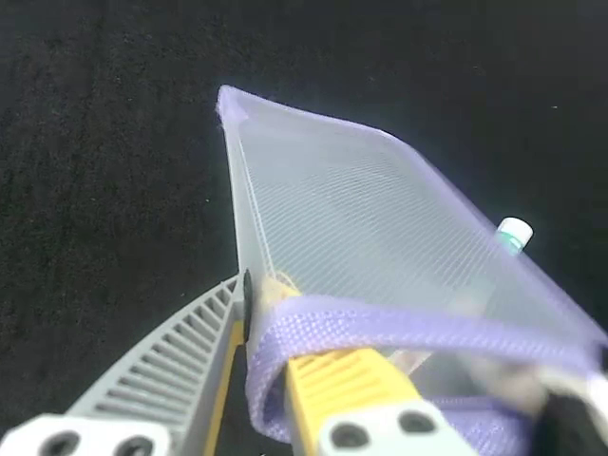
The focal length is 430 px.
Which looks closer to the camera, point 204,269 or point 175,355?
point 175,355

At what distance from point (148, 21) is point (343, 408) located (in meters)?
0.294

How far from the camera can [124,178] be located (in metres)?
0.272

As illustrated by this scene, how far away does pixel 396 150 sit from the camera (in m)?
0.294

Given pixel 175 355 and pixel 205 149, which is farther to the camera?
pixel 205 149

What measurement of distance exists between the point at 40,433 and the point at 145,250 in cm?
20.1

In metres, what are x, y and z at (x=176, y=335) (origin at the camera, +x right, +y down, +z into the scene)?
(-0.028, 0.027, 0.104)

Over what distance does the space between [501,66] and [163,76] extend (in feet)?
0.807

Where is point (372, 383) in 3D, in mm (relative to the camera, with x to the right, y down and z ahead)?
(16, 33, 90)

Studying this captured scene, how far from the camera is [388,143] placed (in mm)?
296

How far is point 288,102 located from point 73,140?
140 millimetres

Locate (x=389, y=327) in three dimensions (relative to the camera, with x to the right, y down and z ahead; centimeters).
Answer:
(2.5, 2.8, 11.4)

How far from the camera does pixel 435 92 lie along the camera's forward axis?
0.315 m

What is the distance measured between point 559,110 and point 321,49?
185 millimetres

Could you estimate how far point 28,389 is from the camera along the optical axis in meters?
0.242

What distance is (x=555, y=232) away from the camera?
1.002ft

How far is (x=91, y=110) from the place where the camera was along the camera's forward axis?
278mm

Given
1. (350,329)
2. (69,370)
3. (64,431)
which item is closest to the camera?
(64,431)

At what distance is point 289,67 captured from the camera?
30.3 centimetres

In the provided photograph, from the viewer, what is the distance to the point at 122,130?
0.913 ft

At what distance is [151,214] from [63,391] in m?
0.112

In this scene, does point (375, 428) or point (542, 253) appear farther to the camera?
point (542, 253)

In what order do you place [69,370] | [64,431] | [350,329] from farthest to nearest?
[69,370]
[350,329]
[64,431]
